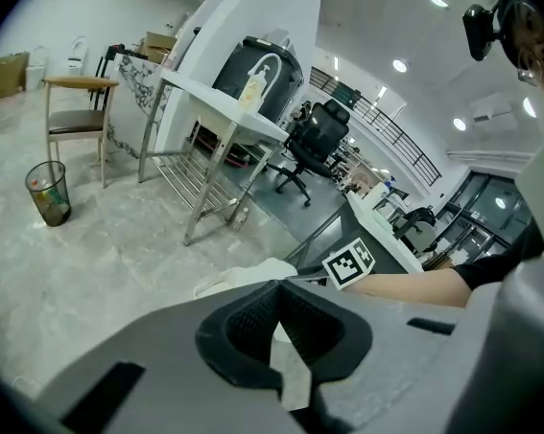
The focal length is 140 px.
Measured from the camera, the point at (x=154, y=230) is 75.8 centimeters away.
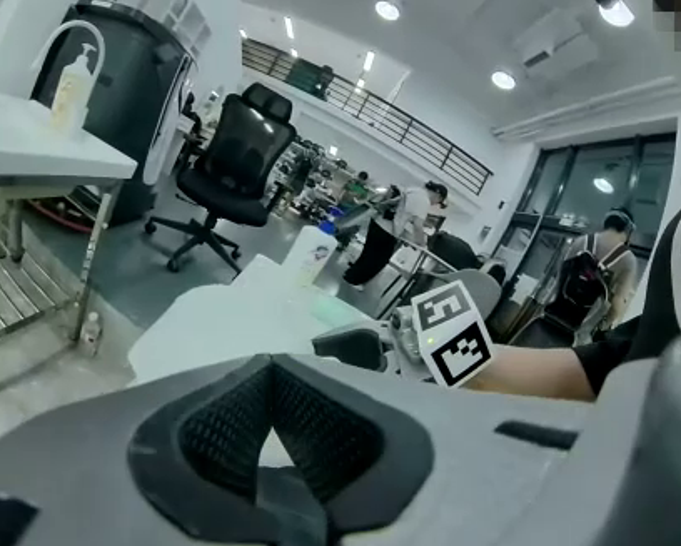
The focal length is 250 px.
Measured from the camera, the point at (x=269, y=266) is 57.2 centimeters away.
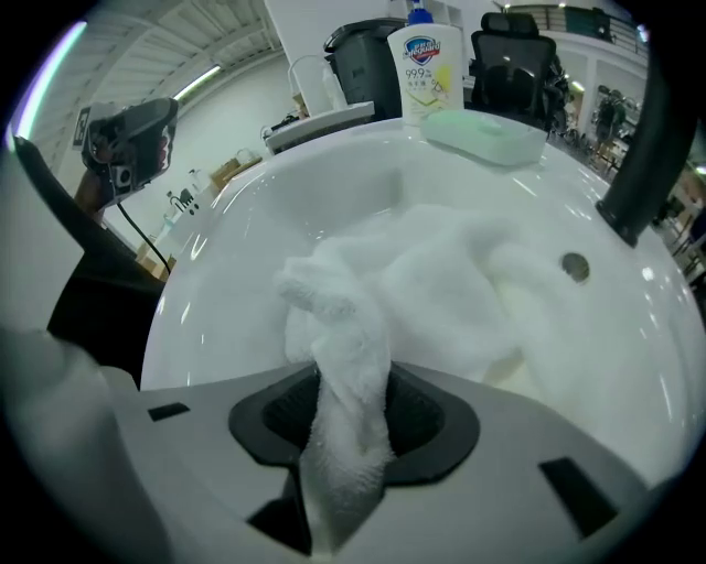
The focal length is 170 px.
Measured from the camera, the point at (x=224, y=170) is 314.8 centimeters away.
